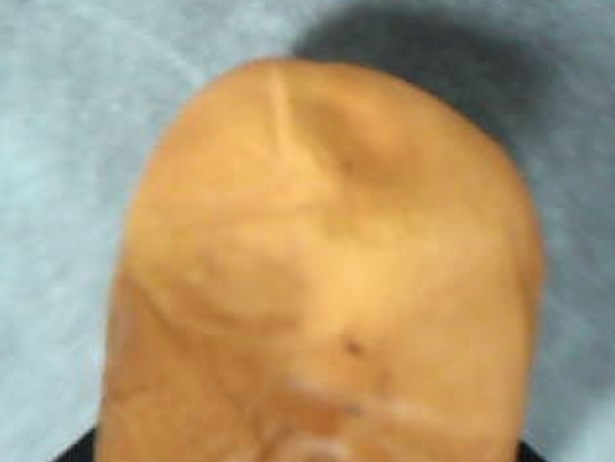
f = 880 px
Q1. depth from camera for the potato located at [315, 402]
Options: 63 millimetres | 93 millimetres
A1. 93 millimetres

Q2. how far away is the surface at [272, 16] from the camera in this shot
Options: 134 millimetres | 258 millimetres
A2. 134 millimetres

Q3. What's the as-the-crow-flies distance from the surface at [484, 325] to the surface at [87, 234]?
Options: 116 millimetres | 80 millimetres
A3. 80 millimetres

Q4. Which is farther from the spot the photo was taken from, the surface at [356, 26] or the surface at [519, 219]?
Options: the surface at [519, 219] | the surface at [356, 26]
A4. the surface at [356, 26]

